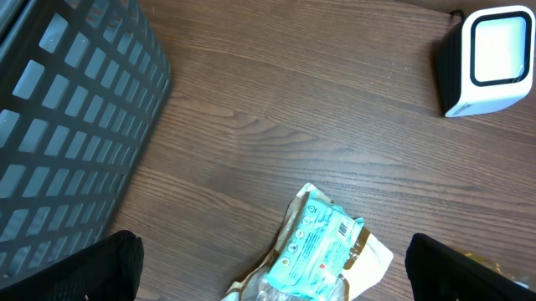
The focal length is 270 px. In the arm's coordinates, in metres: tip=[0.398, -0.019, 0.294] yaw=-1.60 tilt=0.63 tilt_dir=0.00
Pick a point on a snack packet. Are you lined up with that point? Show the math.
Snack packet: at (328, 259)
Going straight down, the gripper lands at: (271, 211)
Offset right in the image ≈ 0.071 m
Offset up in the image ≈ -0.056 m
Image right, in the arm's axes = (cos(yaw), sin(yaw)) = (cos(-1.60), sin(-1.60)) = (-0.029, -1.000)
Image up, in the arm's axes = (-sin(yaw), cos(yaw)) = (1.000, -0.029)
Move = offset right × image right + offset up × image up = 0.071 × (-0.029, -1.000) + (-0.056) × (1.000, -0.029) = (-0.058, -0.069) m
New position = tip + move = (0.398, -0.019) + (-0.058, -0.069) = (0.340, -0.088) m
Length of the move = √((-0.058)² + (-0.069)²) = 0.090 m
Lined up (within 0.02 m)? 0.090 ≥ 0.02, so no
